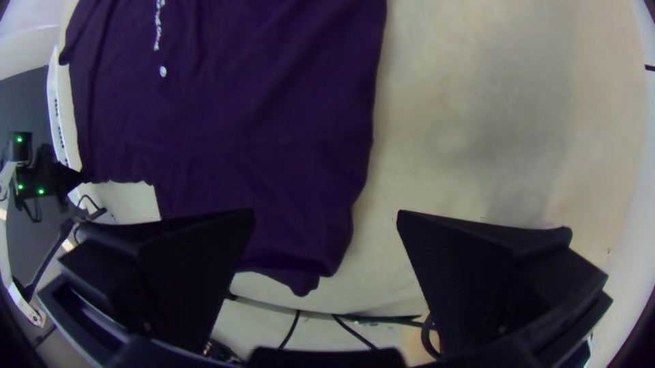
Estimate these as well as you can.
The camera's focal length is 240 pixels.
Input: i need the depth for pixel column 475, row 119
Use a full sentence.
Output: Looking through the camera, pixel column 475, row 119 is about 13.4 centimeters away.
Input: i need the depth for pixel column 217, row 131
Use a full sentence.
Output: Looking through the camera, pixel column 217, row 131 is about 17.9 centimeters away.
Input: i need the depth for pixel column 207, row 84
Use a full sentence.
Output: Looking through the camera, pixel column 207, row 84 is about 17.1 centimeters away.
Input: i need the depth for pixel column 178, row 142
Use a full sentence.
Output: Looking through the camera, pixel column 178, row 142 is about 19.6 centimeters away.
Input: i need the depth for pixel column 271, row 79
Use a full sentence.
Output: Looking through the camera, pixel column 271, row 79 is about 15.4 centimeters away.
Input: i need the depth for pixel column 436, row 199
Use a full sentence.
Output: Looking through the camera, pixel column 436, row 199 is about 15.9 centimeters away.
Input: Give me the depth of pixel column 202, row 226. Use a full sentence.
Output: Along the camera's viewing axis, pixel column 202, row 226 is 6.3 centimeters out.
Input: how far is pixel column 217, row 131 from pixel column 475, row 119 in real life
Use a full sentence.
Output: The vector from pixel column 475, row 119 to pixel column 217, row 131 has a length of 19.6 centimeters.
